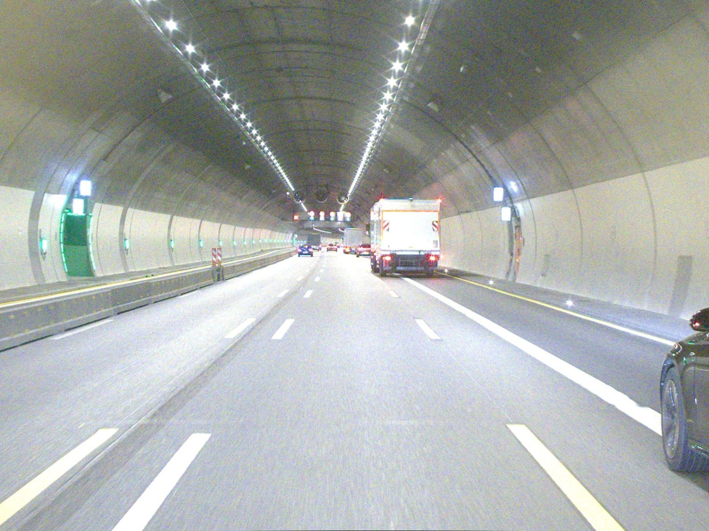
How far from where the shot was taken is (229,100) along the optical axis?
2507 inches

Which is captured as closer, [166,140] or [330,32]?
[330,32]

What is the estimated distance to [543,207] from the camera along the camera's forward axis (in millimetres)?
53166

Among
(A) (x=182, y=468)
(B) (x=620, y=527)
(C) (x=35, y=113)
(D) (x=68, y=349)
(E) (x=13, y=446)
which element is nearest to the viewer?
(B) (x=620, y=527)

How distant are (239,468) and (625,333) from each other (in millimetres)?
17583

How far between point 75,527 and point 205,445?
3.29 m

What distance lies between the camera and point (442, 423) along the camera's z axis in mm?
12758

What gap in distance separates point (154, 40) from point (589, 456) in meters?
33.6

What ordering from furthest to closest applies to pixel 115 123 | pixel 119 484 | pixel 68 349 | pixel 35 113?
pixel 115 123, pixel 35 113, pixel 68 349, pixel 119 484

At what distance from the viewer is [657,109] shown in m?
29.4

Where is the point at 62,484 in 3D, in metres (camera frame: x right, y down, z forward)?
(-1.79, 1.33, 9.31)

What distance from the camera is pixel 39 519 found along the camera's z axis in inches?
320

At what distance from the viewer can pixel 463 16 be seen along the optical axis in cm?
3666

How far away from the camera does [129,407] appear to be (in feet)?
44.3

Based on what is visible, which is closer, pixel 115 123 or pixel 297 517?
pixel 297 517

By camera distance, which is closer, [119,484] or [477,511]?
[477,511]

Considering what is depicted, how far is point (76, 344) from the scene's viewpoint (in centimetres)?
2160

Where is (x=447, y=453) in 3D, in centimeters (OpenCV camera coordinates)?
(67, 134, 1092)

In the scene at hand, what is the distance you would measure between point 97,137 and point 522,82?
56.0 feet

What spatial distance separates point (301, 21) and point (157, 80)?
6874 mm

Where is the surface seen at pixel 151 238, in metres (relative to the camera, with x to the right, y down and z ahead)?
(-10.00, -1.32, 75.05)

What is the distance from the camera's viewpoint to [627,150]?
1359 inches

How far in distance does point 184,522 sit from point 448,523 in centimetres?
142
